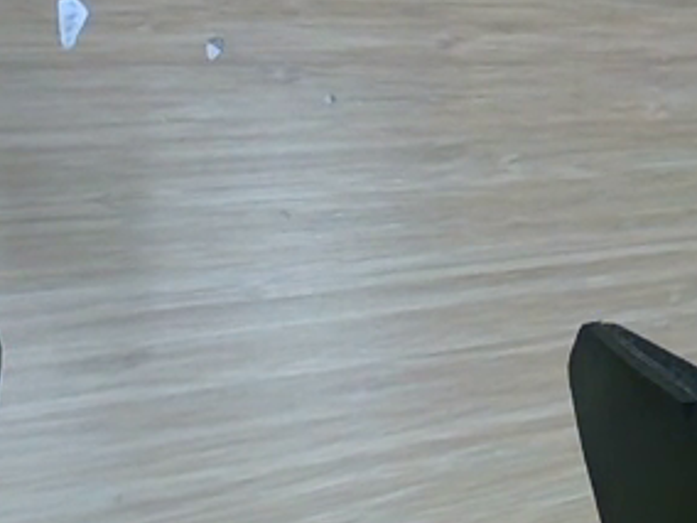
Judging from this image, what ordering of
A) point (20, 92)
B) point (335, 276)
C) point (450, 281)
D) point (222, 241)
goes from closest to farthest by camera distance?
point (20, 92) → point (222, 241) → point (335, 276) → point (450, 281)

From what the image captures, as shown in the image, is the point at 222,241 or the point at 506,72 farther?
the point at 506,72

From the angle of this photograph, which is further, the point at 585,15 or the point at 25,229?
the point at 585,15

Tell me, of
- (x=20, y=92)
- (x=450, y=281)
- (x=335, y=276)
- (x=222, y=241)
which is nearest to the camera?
(x=20, y=92)

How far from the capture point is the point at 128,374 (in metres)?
0.314

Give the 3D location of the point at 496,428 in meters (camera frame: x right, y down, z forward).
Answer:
(0.058, 0.065, 0.384)

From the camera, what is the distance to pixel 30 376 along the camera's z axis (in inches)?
11.79

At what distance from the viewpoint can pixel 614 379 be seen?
0.437 ft

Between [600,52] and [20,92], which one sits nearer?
[20,92]

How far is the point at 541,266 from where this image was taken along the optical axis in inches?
15.13

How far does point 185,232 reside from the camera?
0.316 meters

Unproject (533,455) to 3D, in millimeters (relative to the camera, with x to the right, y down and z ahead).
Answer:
(74, 78, 394)

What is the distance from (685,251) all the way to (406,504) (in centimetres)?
16.4

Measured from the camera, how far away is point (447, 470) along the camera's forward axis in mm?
376

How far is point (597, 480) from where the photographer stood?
140 millimetres

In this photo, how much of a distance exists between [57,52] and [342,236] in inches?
4.55

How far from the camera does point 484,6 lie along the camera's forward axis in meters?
0.358

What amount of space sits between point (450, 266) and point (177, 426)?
0.117 m

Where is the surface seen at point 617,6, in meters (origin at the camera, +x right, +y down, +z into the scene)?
(0.108, -0.103, 0.386)

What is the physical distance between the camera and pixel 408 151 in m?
0.351

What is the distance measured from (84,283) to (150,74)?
0.229ft

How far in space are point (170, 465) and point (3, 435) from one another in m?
0.056

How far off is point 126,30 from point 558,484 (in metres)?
0.248
